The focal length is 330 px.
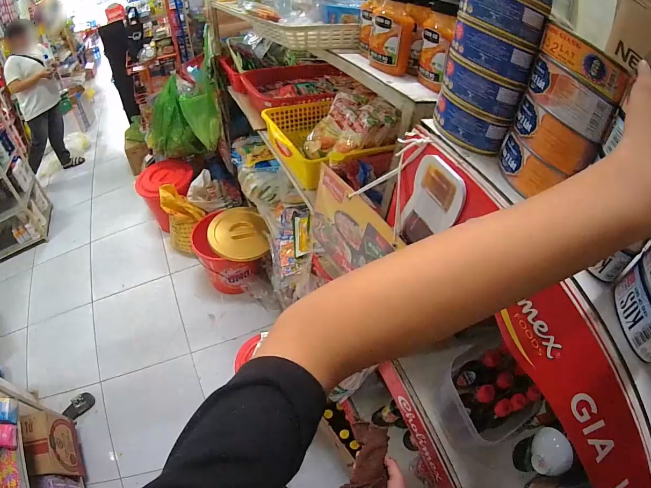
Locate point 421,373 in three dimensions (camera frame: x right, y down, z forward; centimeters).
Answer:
(17.4, 21.6, 52.9)

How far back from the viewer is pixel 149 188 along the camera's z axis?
1.584m

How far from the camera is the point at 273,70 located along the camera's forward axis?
1106 millimetres

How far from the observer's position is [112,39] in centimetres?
179.8

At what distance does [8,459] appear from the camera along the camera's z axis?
541 mm

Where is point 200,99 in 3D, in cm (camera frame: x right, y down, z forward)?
(-47.9, -60.2, 119.1)

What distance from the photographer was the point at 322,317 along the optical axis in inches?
7.18

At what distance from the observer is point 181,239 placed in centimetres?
166.0

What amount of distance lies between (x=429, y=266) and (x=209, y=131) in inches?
55.05

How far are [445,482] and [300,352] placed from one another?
47.2 cm

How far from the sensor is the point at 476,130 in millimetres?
289

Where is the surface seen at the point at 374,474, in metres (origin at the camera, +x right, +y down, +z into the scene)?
(0.088, 0.331, 0.399)

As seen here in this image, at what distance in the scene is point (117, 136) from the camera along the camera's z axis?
2652 millimetres

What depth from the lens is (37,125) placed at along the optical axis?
5.870 ft

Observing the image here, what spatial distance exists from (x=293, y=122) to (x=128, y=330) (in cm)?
128.5

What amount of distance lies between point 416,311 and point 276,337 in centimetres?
8.7

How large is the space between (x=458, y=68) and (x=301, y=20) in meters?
0.292
